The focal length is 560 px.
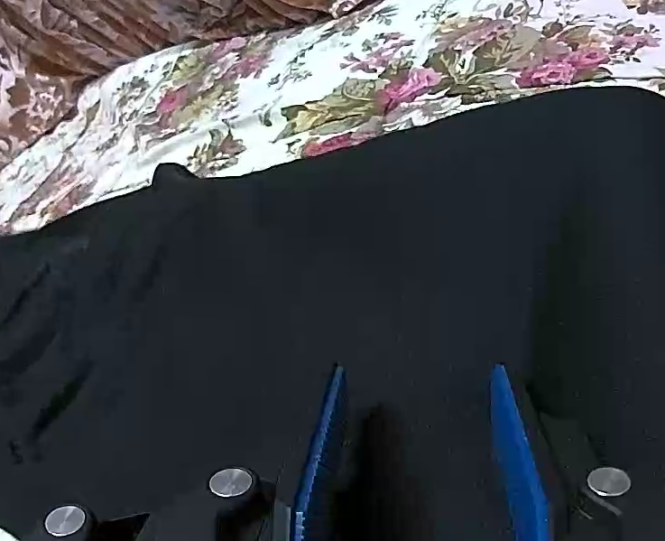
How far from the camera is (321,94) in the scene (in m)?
0.39

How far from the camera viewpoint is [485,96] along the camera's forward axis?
28.5 centimetres

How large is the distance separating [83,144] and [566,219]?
2.224 ft

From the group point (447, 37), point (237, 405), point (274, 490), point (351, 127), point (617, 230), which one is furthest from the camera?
point (447, 37)

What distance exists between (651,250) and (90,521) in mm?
130

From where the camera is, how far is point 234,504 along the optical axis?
3.03 inches

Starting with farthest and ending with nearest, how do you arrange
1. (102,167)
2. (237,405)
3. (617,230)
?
(102,167), (237,405), (617,230)

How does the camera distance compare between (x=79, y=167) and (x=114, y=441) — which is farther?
(x=79, y=167)

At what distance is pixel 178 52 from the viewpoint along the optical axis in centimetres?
68.9

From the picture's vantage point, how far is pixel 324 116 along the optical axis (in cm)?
35.6

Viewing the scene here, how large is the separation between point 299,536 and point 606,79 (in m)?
0.27

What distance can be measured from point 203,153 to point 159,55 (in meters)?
0.39

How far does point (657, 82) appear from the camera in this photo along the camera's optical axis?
0.23 meters

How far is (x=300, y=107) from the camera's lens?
1.256ft

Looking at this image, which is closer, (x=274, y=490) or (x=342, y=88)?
(x=274, y=490)

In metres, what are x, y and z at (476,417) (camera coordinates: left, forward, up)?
(-0.032, 0.121, -0.034)

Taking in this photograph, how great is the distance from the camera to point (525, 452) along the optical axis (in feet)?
0.27

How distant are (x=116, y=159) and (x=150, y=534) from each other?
547 mm

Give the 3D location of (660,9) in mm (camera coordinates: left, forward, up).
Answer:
(-205, 283, 168)

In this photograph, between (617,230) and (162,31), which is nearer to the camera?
(617,230)

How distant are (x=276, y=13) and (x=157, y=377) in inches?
20.21

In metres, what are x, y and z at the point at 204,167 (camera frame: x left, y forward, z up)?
(0.097, 0.404, 0.075)

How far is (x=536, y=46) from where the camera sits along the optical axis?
0.31 meters
